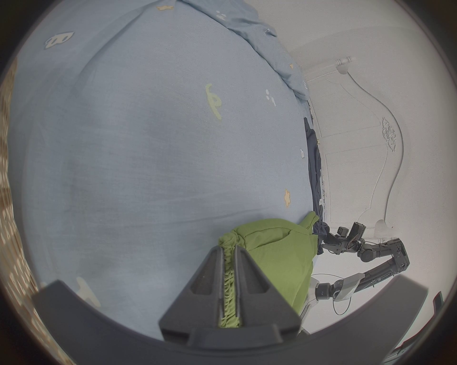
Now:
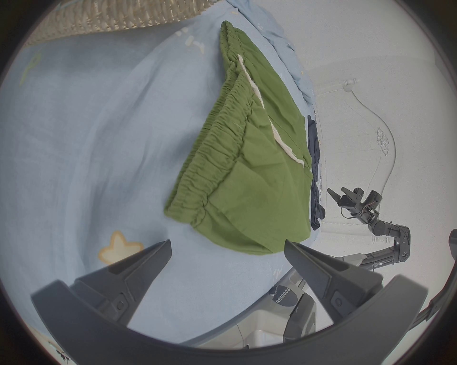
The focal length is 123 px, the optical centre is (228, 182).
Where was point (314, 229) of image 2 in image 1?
[319, 254]
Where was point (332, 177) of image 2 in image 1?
[336, 183]
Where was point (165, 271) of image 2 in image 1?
out of view
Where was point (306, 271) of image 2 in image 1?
on the gripper
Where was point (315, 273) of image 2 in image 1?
on the gripper
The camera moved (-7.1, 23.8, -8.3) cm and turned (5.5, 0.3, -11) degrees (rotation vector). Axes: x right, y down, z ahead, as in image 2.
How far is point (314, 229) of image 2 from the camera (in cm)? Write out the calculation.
Match in image 1: (319, 254)
Lens distortion: too large to triangulate
Estimated depth ≈ 51.1 cm
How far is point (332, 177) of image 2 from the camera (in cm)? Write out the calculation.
Match in image 1: (336, 183)
Lens distortion: too large to triangulate
Estimated depth ≈ 76.9 cm
